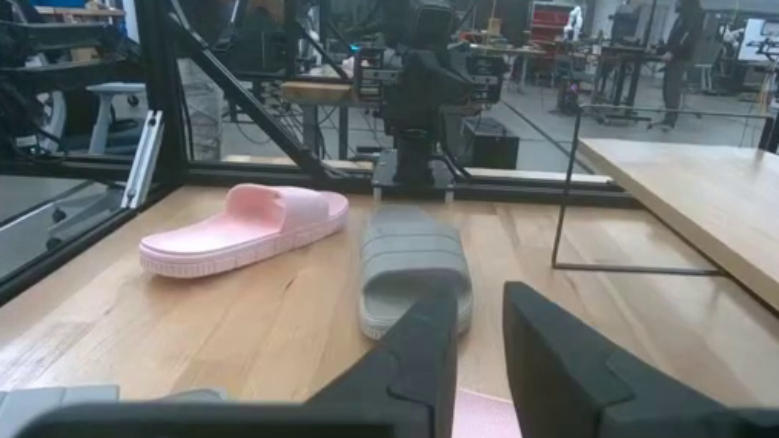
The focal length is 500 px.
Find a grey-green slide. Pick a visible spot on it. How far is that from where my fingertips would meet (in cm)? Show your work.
Where the fingertips would meet: pixel (480, 313), depth ~ 10.9 cm
Grey-green slide: pixel (415, 265), depth ~ 42.9 cm
Forward = object depth - fingertip depth = 42.9 - 10.9 = 32.0 cm
Right of the fingertips ~ -2.5 cm
Down from the fingertips ~ 1.3 cm
Straight-line distance = sqrt(forward**2 + right**2 + down**2) = sqrt(32.0**2 + (-2.5)**2 + 1.3**2) = 32.1 cm
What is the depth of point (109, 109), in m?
2.285
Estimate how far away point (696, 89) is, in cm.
455.2
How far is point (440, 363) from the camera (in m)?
0.070
